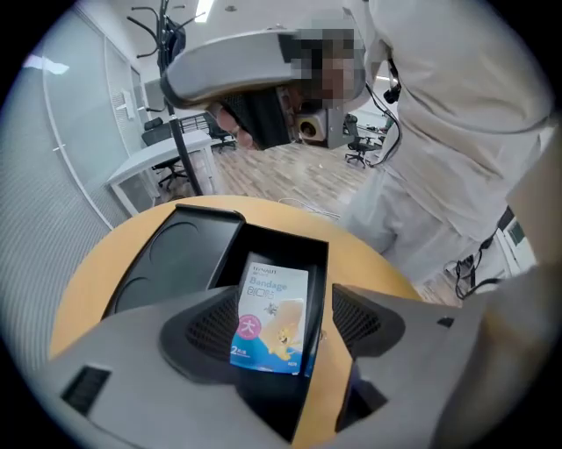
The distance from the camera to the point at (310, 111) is 9.7 cm.
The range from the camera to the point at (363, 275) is 20.3 cm.
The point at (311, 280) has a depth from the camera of 19.2 cm.
